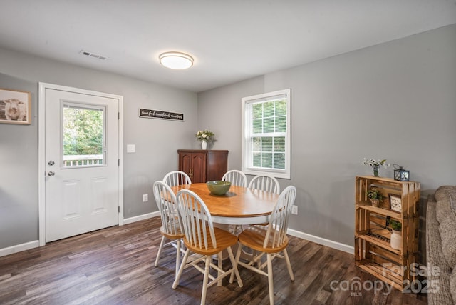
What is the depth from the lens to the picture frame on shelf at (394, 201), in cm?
199.9
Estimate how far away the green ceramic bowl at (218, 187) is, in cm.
226.6
